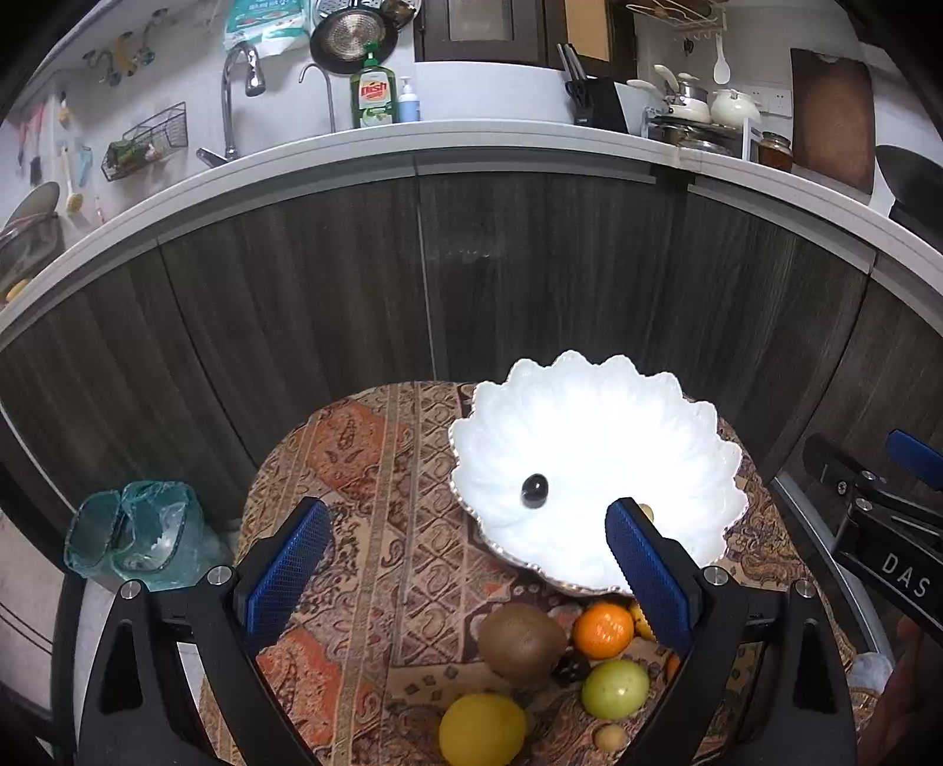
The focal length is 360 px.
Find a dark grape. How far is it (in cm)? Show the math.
Position in the image: (535, 491)
Opposite edges: (533, 509), (536, 473)
Size in pixels = √((536 − 533)² + (509 − 473)²) = 36 px
Real size ≈ 3.4 cm
Depth = focal length × real size ÷ size in pixels = 360 × 3.4 ÷ 36 = 34.0 cm
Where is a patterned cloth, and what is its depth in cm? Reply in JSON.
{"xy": [366, 472], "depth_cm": 37.0}
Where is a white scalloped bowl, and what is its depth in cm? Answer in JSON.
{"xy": [590, 425], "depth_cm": 39.9}
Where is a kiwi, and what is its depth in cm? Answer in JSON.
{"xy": [522, 643], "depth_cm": 19.8}
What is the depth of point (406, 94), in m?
0.65
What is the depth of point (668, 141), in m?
0.74
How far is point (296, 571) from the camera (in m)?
0.08
